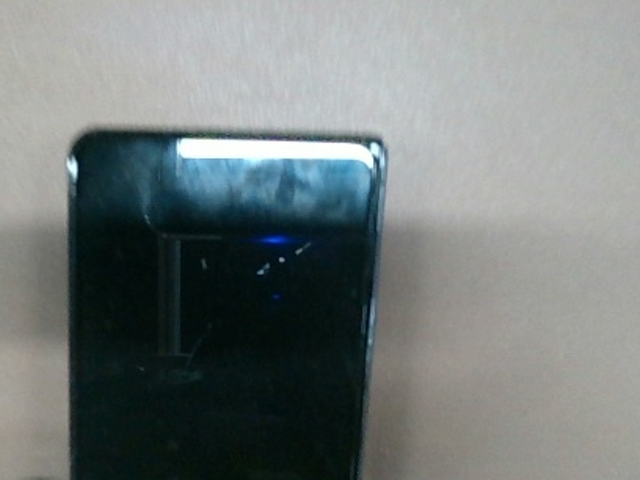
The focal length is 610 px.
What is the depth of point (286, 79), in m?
0.145
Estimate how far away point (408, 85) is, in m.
0.143
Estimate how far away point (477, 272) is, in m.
0.149
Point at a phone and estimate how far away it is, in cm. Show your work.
Position in the image: (225, 248)
Endpoints: (71, 403), (364, 403)
Size in the image = 364 − 71 = 293 px
Physical size ≈ 6.9 cm
Distance from the camera = focal length × physical size ÷ size in the image = 610 × 6.9 ÷ 293 = 14.4 cm
